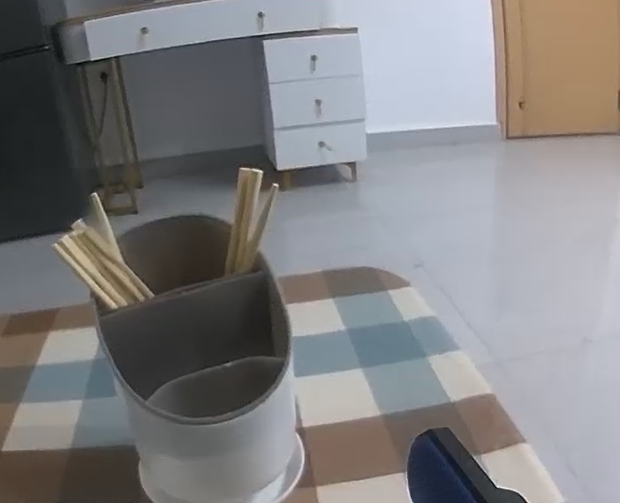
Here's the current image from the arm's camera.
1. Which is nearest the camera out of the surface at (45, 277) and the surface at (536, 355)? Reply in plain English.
The nearer one is the surface at (536, 355).
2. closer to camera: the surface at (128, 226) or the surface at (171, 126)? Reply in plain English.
The surface at (128, 226), by the look of it.
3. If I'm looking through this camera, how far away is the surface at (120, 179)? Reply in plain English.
Roughly 7.1 feet.
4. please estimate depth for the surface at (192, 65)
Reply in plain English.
Roughly 7.0 feet.
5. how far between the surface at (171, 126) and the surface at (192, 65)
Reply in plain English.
Best guess: 0.9 feet.
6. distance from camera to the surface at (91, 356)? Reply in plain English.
The depth is 1.7 feet.
